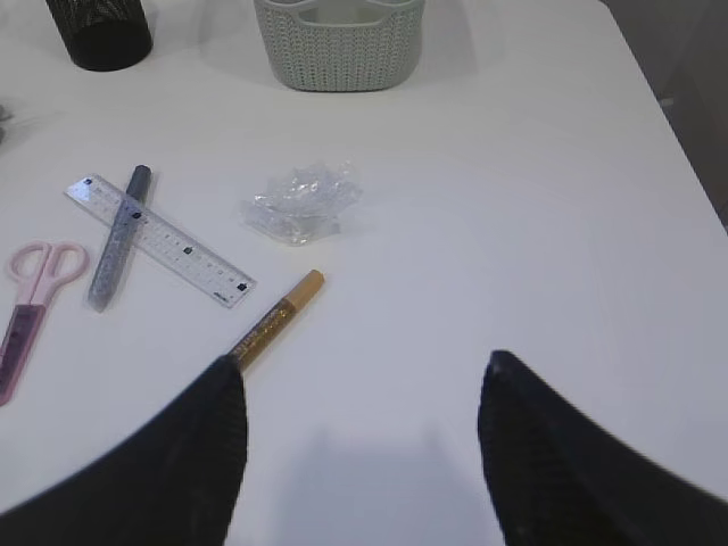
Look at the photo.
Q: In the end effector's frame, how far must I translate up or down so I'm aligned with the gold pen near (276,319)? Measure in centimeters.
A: Move the gripper 12 cm down.
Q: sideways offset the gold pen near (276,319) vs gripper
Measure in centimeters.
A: About 5 cm to the left, I think.
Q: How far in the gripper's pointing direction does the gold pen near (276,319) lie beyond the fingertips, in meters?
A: 0.22 m more.
